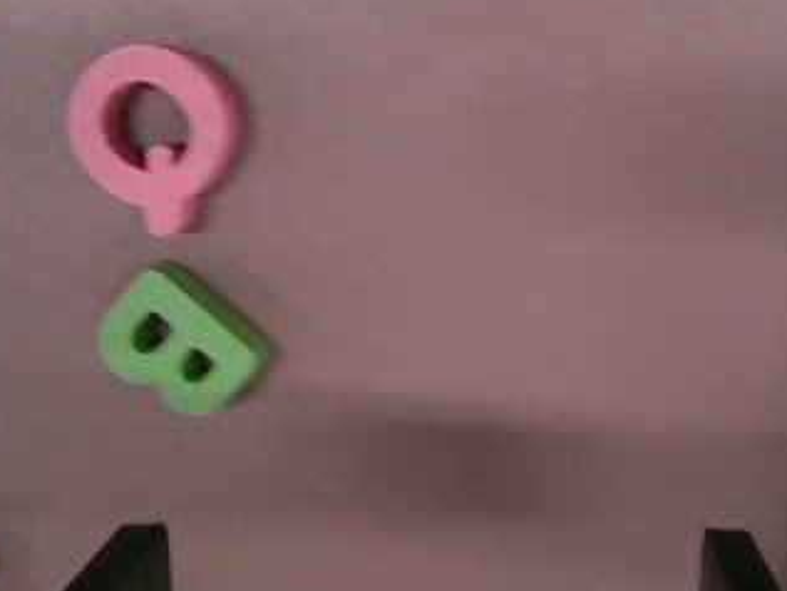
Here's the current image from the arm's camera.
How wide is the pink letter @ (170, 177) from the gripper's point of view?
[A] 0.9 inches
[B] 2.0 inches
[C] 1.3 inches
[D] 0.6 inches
[C] 1.3 inches
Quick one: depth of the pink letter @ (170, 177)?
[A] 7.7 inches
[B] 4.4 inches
[A] 7.7 inches
